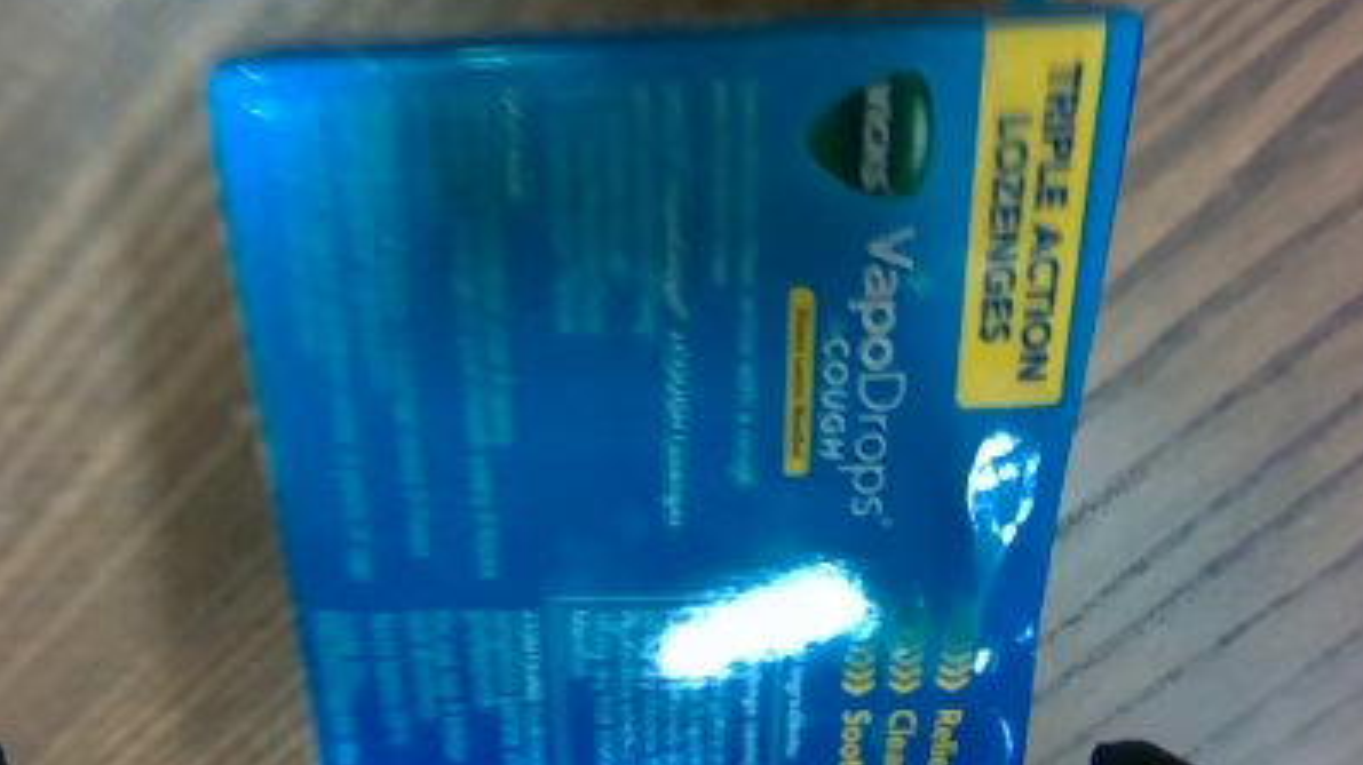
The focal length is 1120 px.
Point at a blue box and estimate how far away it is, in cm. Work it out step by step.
Position in the image: (671, 276)
Edge pixels: (283, 522), (1057, 479)
Size in pixels = sqrt((1057 - 283)**2 + (522 - 479)**2) = 775 px
Physical size ~ 7.7 cm
Distance = focal length * physical size / size in pixels = 1120 * 7.7 / 775 = 11.1 cm
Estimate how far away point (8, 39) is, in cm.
12.3
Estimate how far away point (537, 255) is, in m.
0.102
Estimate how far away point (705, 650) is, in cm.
11.7
